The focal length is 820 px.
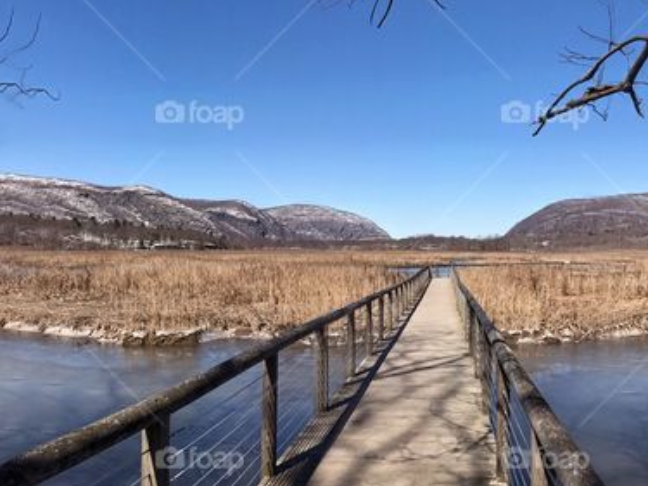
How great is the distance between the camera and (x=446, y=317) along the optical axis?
1872cm

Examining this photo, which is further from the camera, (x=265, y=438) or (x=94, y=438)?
(x=265, y=438)

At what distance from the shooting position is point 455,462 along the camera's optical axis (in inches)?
234

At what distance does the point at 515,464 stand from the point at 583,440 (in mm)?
5198

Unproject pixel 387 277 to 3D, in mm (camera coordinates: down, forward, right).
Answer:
(1303, 30810, 2185)

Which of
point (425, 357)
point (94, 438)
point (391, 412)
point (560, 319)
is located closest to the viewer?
point (94, 438)

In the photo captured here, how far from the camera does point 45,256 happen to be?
62882 millimetres

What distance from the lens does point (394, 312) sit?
18.9m

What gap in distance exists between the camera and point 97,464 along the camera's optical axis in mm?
8361

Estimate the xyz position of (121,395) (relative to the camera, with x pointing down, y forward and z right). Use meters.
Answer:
(2.30, 11.88, -3.04)

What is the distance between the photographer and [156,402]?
3035 millimetres

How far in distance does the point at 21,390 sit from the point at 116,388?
153 cm

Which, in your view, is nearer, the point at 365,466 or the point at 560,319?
the point at 365,466

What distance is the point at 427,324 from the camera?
1691 cm

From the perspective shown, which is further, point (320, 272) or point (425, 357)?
point (320, 272)

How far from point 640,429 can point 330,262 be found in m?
39.6

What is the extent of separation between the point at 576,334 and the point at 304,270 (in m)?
12.6

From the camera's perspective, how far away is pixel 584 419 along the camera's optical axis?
445 inches

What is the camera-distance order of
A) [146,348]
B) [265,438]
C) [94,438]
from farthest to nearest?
[146,348] > [265,438] > [94,438]

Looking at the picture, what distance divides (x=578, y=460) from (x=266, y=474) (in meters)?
3.14

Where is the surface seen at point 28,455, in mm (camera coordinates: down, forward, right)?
(603, 2174, -831)

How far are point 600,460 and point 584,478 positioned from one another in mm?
7497

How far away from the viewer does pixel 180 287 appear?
2674cm
